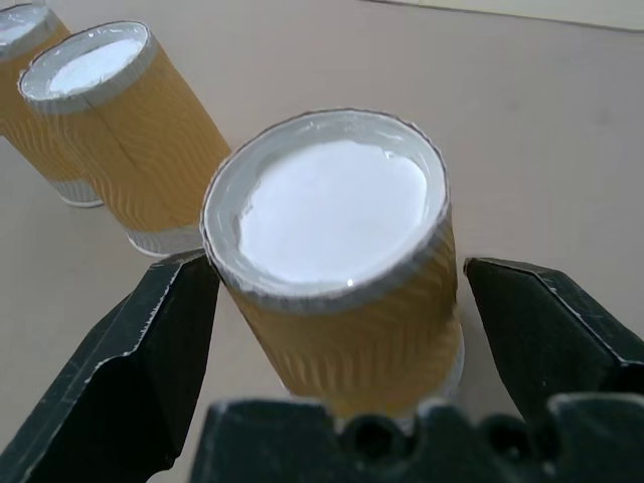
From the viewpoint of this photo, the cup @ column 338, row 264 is 7.7 centimeters away.
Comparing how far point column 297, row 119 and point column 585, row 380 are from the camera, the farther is point column 297, row 119.
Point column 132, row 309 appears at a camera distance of 6.5 centimeters.
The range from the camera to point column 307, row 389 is 9.4 centimeters.
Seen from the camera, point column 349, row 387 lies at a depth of 9.2 centimeters.
